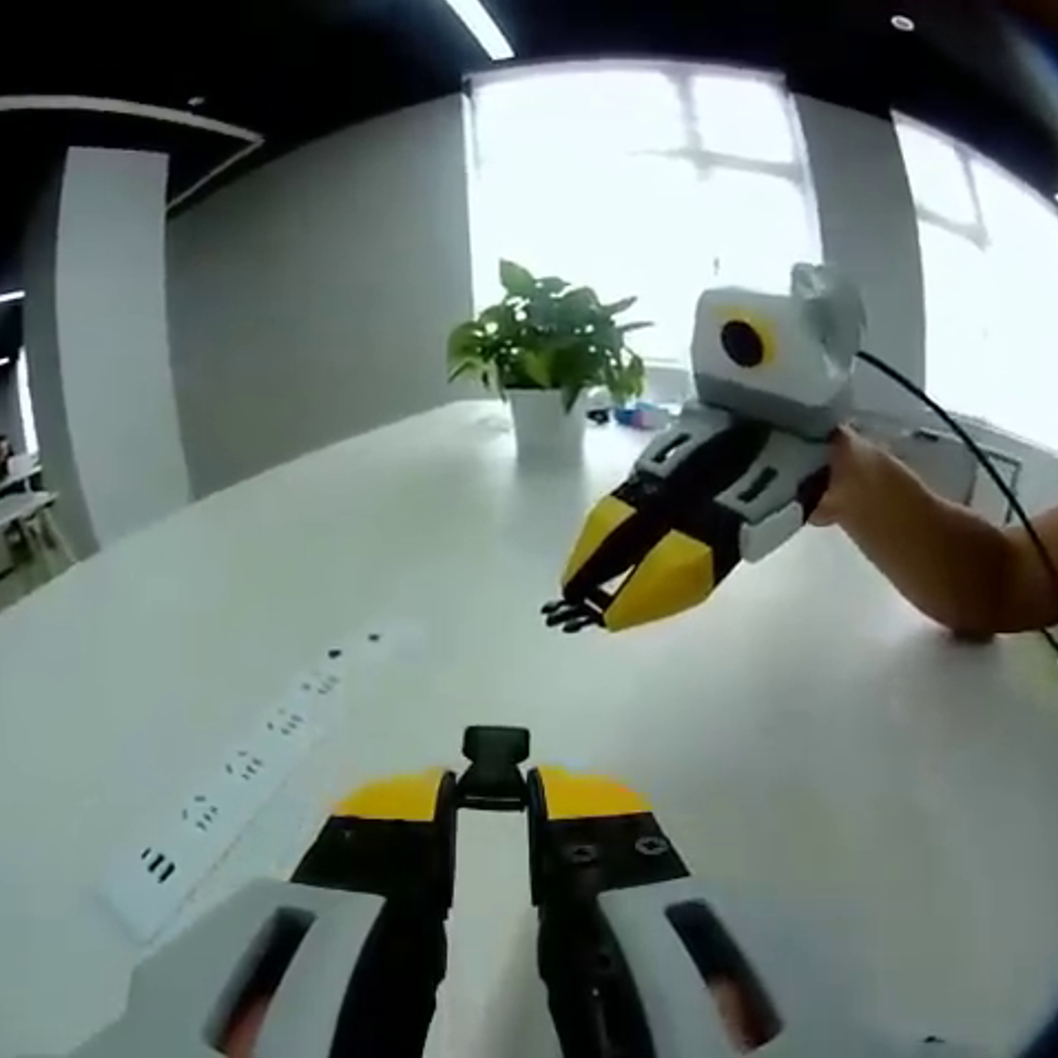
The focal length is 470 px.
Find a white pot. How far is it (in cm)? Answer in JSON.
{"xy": [550, 432], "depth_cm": 82.8}
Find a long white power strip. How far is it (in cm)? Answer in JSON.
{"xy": [151, 875], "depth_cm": 15.0}
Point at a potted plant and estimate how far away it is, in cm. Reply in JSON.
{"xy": [550, 344], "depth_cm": 71.6}
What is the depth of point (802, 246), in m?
1.520
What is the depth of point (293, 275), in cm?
219.2
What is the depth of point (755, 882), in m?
0.145
